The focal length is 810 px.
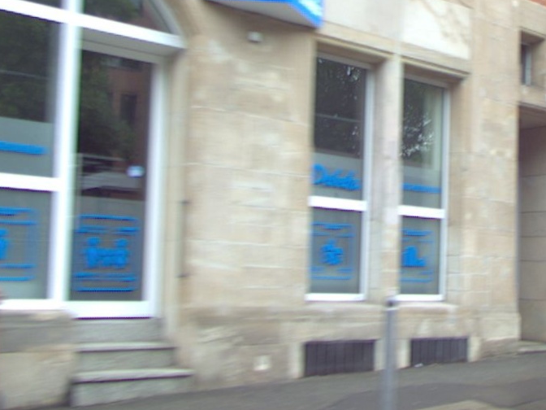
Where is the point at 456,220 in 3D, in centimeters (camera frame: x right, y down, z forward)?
(200, 15, 862)

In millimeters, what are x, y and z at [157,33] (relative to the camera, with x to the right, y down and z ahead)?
(-952, -1383, 6974)

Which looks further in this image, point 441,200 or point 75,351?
point 441,200

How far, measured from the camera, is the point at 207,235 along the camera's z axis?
6.83 m

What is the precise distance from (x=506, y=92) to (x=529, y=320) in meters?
3.03

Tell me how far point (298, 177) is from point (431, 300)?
205 cm

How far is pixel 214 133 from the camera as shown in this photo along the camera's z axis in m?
6.88

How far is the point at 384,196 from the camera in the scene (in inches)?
314

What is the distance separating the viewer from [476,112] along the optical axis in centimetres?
863

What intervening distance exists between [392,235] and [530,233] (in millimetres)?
3192

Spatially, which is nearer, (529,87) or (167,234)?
(167,234)

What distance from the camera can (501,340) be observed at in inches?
339

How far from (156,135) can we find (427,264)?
324 centimetres

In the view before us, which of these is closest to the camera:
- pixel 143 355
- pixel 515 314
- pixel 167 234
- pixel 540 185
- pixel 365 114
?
pixel 143 355

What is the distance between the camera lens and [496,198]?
879 cm

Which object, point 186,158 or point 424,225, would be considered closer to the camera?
point 186,158

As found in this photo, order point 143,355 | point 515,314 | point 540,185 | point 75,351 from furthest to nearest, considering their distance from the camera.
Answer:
point 540,185 > point 515,314 > point 143,355 > point 75,351

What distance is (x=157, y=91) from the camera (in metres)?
7.29

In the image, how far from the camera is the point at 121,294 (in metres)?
7.04

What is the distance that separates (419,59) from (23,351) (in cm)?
472

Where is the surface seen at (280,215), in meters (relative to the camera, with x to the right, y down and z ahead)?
(0.08, 0.09, 7.21)

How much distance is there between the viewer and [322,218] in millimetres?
7715

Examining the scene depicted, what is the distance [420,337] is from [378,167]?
178cm
